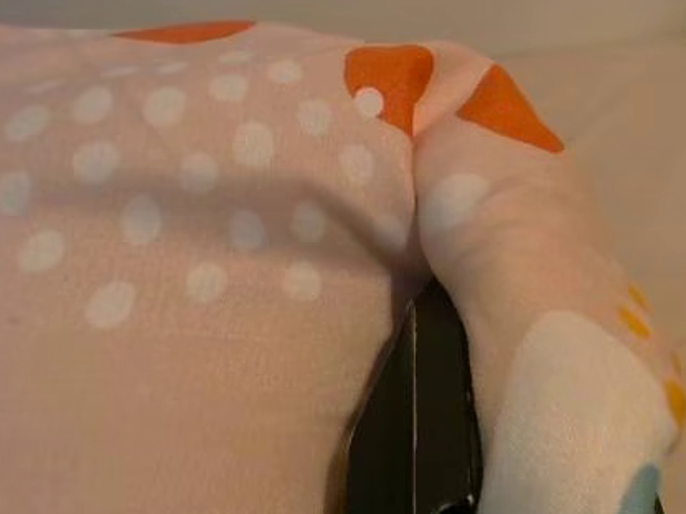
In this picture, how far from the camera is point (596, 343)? 67 millimeters
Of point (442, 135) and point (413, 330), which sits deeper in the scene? Point (442, 135)
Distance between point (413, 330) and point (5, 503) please 46 millimeters
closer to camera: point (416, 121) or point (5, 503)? Point (5, 503)
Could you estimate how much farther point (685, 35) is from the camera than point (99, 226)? 892 millimeters
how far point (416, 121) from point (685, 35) 1076 millimeters
